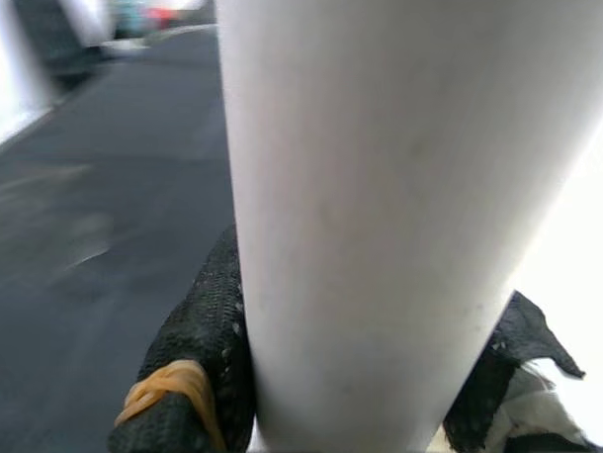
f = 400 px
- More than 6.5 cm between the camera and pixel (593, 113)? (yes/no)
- No.
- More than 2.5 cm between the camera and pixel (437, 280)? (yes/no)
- Yes.
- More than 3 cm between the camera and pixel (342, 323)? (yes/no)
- Yes.
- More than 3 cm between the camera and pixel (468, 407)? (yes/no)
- Yes.
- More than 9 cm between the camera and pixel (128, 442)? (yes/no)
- No.
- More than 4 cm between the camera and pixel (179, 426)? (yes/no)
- Yes.
